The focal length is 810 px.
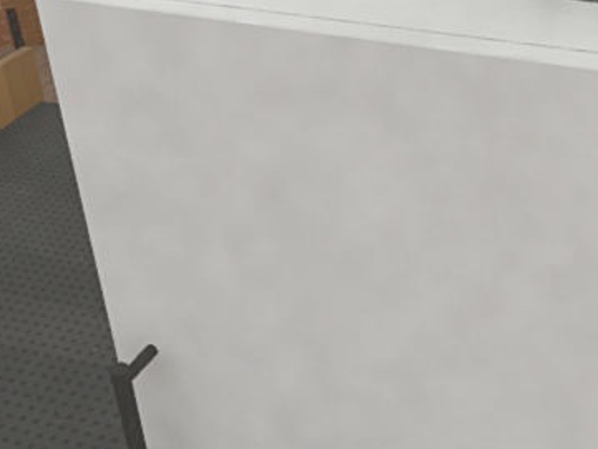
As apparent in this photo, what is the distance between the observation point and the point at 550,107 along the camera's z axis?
0.966 feet

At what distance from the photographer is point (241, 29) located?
1.110 ft

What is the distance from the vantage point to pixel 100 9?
367 mm

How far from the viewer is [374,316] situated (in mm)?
385

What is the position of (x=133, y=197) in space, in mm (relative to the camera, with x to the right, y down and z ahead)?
(-85, -14, 419)

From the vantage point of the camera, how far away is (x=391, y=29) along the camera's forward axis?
1.052 feet

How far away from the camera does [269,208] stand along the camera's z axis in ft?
1.249

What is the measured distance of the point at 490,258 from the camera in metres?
0.339

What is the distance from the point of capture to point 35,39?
2.538 m

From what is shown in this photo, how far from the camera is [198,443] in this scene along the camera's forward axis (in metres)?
0.507
